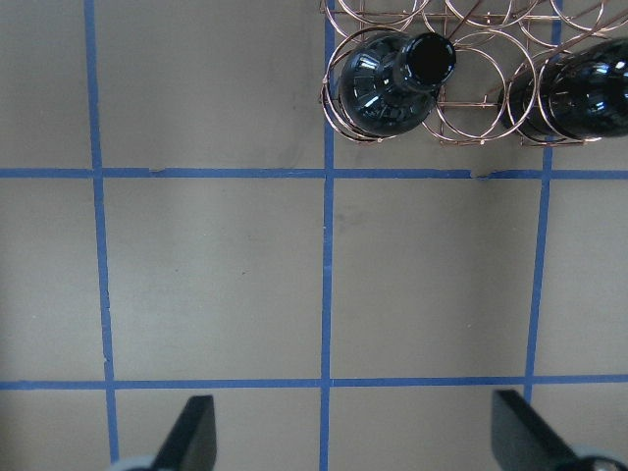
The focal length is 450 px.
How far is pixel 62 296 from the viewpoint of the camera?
1.630ft

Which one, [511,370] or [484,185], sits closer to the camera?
[484,185]

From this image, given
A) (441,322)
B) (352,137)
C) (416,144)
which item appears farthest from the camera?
(441,322)

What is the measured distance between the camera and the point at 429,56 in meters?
0.226

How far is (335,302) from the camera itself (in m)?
0.509

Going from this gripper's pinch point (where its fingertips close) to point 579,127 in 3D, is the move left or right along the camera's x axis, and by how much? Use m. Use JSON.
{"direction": "right", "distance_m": 0.191}

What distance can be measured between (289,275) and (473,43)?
12.31 inches

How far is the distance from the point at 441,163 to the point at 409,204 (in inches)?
2.17

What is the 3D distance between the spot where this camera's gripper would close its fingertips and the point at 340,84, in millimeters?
237

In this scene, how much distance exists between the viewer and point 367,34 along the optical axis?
465 mm

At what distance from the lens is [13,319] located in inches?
19.63

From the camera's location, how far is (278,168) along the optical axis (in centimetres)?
48.4

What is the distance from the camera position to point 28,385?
1.677 ft

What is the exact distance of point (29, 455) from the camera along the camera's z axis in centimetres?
52.4

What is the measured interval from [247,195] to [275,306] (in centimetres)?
12.7

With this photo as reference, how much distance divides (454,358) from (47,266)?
0.466m

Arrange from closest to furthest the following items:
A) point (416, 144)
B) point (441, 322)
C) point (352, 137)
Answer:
point (352, 137)
point (416, 144)
point (441, 322)

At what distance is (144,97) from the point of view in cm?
46.8

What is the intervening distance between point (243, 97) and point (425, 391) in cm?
38.7

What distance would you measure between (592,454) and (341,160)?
47.1cm

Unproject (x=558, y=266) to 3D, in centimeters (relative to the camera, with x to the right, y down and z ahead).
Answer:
(27.0, 3.9, 51.1)

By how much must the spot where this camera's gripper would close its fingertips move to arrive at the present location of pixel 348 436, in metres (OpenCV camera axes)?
(0.023, 0.181, 0.375)

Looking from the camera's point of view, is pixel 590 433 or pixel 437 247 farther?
pixel 590 433

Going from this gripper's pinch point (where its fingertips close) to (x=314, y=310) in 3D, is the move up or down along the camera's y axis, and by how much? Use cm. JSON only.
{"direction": "down", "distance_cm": 2.8}

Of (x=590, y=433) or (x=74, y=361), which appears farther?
(x=590, y=433)

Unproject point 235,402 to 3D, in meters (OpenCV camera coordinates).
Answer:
(-0.098, 0.197, 0.523)

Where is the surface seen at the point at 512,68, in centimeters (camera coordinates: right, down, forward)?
(20.2, -17.2, 47.5)
